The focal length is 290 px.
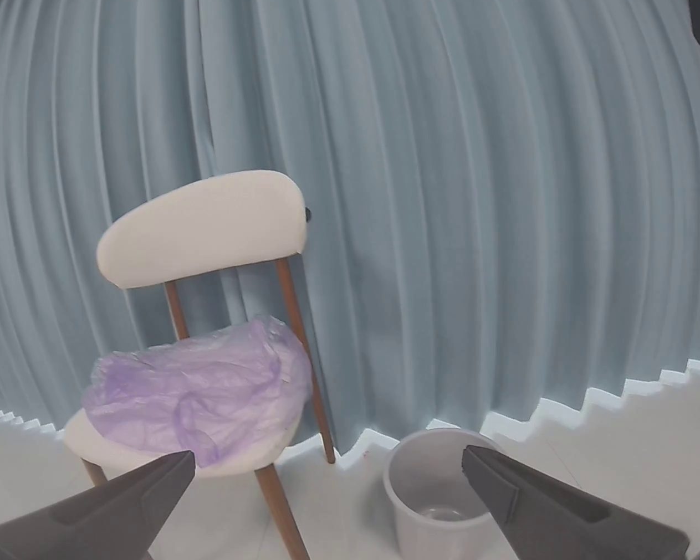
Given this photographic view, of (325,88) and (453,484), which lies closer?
(453,484)

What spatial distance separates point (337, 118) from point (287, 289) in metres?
0.438

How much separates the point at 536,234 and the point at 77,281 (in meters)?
1.410

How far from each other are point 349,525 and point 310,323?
504 millimetres

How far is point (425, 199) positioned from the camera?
73.7 centimetres

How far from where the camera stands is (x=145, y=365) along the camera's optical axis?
367 millimetres

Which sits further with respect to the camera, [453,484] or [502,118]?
[502,118]

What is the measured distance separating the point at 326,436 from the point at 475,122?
91.2 cm

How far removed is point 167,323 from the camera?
755 mm

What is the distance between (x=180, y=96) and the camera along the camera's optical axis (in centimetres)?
65.7

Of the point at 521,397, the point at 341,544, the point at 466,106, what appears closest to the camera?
the point at 341,544

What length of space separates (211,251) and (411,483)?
0.662m

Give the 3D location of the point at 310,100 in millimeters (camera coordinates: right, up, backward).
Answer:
(-92, 454, -663)

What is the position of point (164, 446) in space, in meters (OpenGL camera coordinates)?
(-0.197, -0.176, -0.239)

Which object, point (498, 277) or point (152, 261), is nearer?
point (152, 261)

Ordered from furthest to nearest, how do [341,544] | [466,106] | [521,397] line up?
[521,397], [466,106], [341,544]

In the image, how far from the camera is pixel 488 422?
82.7 cm

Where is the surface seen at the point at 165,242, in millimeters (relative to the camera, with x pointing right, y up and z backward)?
(-398, 89, -552)

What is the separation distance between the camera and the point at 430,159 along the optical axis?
0.693 m

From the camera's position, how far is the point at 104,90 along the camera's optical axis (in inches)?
23.40

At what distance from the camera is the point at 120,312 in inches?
29.91

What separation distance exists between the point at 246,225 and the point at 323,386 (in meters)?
0.442

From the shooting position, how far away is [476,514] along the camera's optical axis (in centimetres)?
48.5
